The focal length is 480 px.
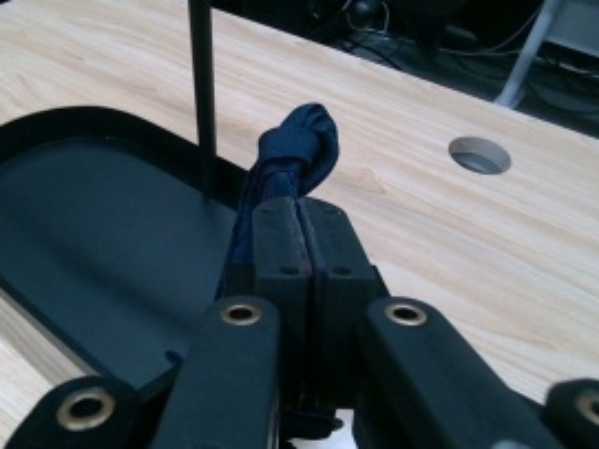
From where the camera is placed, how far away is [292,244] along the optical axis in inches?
3.56

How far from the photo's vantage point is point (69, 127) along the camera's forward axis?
1.189 feet

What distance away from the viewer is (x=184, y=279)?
28.8 centimetres

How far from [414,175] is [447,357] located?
326 millimetres

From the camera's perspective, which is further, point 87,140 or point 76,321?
point 87,140

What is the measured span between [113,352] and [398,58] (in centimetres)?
175.5

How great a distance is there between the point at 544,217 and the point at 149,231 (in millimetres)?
278

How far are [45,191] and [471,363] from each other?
33.7 centimetres

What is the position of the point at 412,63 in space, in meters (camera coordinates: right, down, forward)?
(0.407, -0.591, 1.796)

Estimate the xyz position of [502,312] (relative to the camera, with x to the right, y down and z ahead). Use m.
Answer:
(0.120, 0.053, 0.298)

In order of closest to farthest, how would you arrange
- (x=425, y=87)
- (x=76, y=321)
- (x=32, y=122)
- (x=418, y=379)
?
(x=418, y=379)
(x=76, y=321)
(x=32, y=122)
(x=425, y=87)

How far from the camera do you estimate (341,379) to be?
0.276 feet

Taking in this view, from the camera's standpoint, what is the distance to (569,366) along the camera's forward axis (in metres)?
0.278

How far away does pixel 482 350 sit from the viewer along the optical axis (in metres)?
0.279

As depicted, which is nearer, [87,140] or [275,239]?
[275,239]

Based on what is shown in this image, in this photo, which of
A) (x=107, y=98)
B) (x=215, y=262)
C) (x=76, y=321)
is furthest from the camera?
(x=107, y=98)

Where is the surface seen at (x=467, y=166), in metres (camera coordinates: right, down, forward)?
(0.134, -0.046, 0.400)

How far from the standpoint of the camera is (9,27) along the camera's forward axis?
496mm

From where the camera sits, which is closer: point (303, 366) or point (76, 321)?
point (303, 366)

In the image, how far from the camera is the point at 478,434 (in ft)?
0.172

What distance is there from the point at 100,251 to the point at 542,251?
0.955 feet

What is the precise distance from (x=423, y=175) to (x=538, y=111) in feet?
4.902

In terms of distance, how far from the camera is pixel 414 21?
1693 mm
